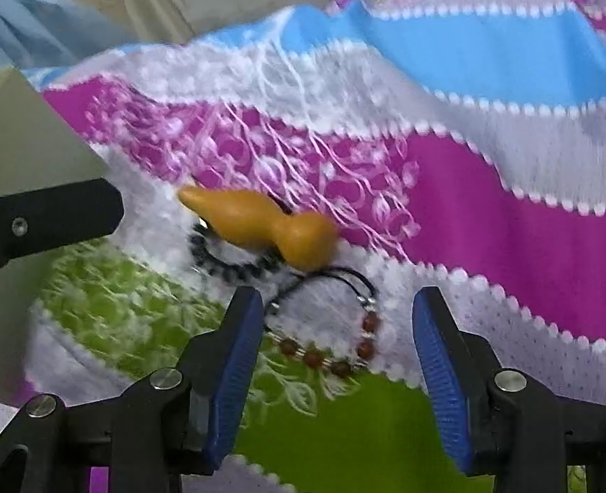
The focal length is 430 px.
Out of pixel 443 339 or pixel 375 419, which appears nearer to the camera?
pixel 443 339

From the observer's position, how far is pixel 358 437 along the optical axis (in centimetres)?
16.5

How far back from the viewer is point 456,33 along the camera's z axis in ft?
0.743

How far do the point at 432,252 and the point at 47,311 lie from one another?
0.200 meters

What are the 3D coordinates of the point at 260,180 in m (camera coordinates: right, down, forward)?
(-0.024, -0.036, 0.238)

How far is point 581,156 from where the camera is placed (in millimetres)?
181

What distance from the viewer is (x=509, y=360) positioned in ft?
0.480

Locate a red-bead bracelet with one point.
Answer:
[336, 347]

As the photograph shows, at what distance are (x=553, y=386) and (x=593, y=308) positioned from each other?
0.129ft

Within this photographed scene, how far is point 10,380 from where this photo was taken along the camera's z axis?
0.681 ft

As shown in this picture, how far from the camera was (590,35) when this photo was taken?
0.560 feet

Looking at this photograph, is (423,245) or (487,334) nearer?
(487,334)

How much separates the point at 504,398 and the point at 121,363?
0.186m

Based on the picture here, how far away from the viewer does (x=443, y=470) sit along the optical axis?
14.8 centimetres

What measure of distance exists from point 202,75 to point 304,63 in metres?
0.076

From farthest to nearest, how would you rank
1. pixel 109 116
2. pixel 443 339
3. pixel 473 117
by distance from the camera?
pixel 109 116 → pixel 473 117 → pixel 443 339

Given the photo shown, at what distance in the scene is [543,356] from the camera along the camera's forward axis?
0.149 metres

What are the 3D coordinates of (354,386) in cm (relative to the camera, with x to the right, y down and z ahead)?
(2.1, 6.0, 17.6)
